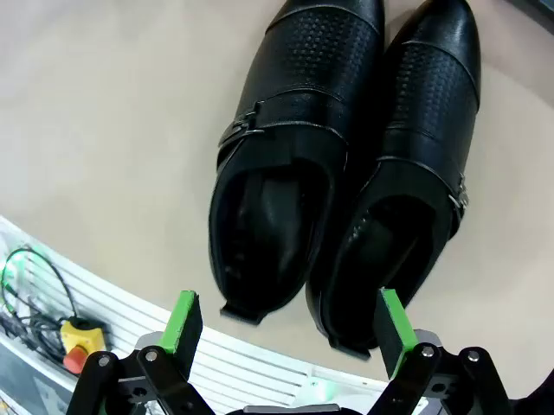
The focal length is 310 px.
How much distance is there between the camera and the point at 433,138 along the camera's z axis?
14.9 cm

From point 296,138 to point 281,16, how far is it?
0.338 ft

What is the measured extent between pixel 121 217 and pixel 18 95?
21.3cm

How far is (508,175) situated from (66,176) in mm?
423

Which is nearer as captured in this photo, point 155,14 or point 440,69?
point 440,69

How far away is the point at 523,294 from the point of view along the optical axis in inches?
9.52

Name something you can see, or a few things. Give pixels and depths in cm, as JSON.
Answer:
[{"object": "glossy shoes", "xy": [298, 130], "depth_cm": 15.2}]

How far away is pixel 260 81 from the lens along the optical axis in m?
0.177

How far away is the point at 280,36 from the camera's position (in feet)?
0.584

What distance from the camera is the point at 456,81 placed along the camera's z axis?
0.535 ft

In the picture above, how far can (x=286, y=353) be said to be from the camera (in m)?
0.288

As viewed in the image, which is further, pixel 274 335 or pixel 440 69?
pixel 274 335

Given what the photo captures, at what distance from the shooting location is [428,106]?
15.3cm

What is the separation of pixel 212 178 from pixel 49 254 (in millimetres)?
441

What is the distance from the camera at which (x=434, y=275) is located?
250 mm

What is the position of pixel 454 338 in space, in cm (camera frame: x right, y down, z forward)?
(17.7, 12.5, 26.3)

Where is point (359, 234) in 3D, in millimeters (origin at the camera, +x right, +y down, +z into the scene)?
(41, 11, 155)

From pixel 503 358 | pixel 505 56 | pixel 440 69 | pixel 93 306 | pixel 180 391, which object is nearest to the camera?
pixel 180 391
